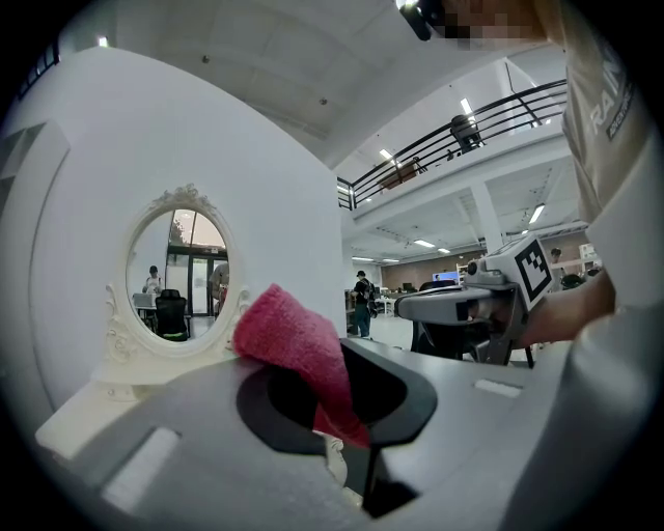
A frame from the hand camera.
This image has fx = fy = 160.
[request] Distance of the cloth at 297,347 relative to the point at 219,151? Roughly is fine.
[reply] I get 1.1 metres.
[request] What distance is the point at 397,247 from the camera at? Roughly is fine.
[reply] Roughly 5.1 metres from the viewpoint.
[request] In three-dimensional space, how far apart are the point at 306,240 and the point at 378,194? Roughly is fine.
[reply] Looks like 3.1 metres.
[request] Let me check the distance from the point at 334,133 to the point at 392,159. Roughly is fine.
[reply] I'd say 2.5 metres.
[request] Any idea how far the point at 397,247 is from the point at 315,147? Roughly is fine.
[reply] They're about 4.5 metres apart.
